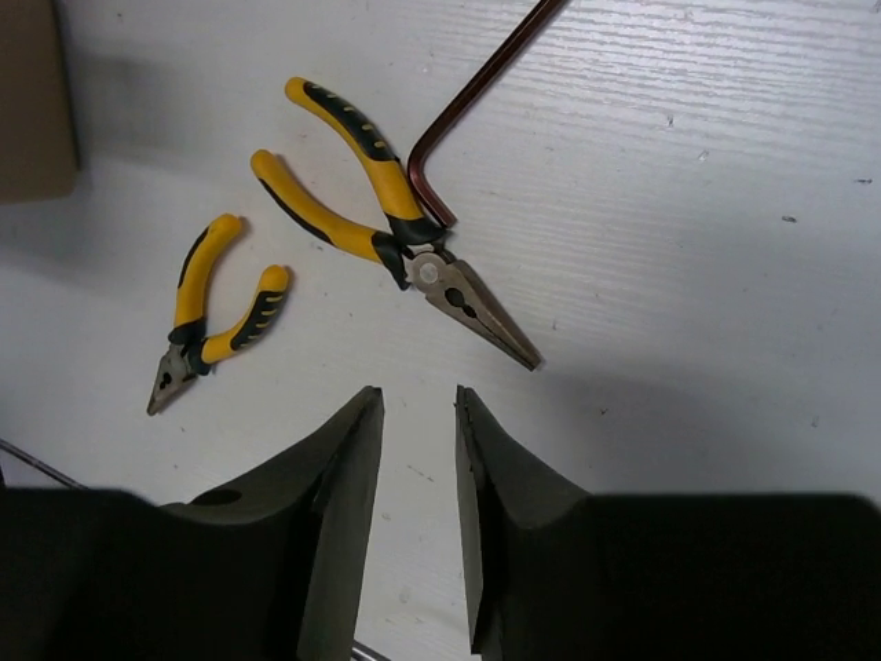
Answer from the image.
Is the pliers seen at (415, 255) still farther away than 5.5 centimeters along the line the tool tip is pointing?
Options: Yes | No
Yes
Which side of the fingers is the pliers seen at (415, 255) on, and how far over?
Left: 0.5 centimeters.
